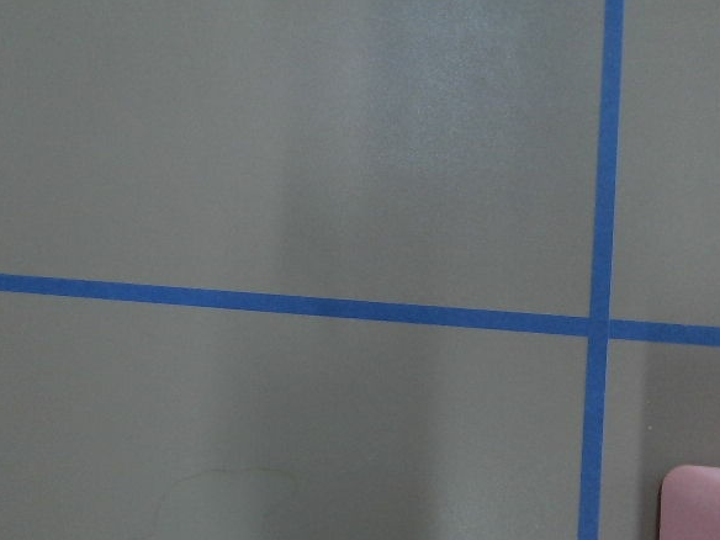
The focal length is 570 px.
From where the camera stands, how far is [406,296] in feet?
1.009

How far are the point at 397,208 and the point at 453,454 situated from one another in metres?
0.134

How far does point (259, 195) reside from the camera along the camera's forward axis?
0.322 metres

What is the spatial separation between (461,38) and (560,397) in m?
0.201

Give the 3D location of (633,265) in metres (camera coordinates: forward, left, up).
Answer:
(0.295, -0.142, 0.002)

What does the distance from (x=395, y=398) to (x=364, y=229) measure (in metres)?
0.093

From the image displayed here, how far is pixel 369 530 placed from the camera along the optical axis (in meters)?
0.299

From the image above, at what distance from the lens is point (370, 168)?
1.036ft

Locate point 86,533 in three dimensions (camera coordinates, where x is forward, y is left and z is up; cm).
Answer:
(31.7, 15.2, -14.6)

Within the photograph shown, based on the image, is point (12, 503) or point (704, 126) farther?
point (12, 503)

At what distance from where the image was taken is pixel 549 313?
0.298 m

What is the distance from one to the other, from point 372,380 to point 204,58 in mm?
208

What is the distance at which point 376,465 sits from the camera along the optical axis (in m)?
0.302

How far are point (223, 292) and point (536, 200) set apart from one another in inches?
7.03

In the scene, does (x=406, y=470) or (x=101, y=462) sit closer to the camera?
(x=406, y=470)

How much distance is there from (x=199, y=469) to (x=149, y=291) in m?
0.102

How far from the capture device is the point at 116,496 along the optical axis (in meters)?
0.317

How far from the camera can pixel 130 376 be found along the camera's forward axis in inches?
12.69

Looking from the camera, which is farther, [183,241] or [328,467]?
[183,241]

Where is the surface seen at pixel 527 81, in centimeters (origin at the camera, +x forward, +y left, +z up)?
(30.9, -9.1, 10.2)

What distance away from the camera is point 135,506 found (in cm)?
31.6
